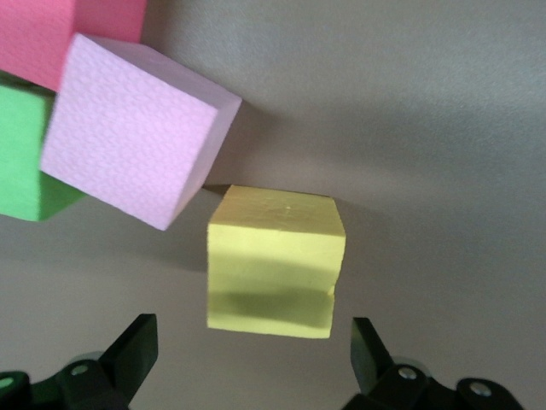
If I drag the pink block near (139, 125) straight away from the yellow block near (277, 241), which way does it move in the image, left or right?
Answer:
left
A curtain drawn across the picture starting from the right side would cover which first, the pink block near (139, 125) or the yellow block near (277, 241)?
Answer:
the yellow block
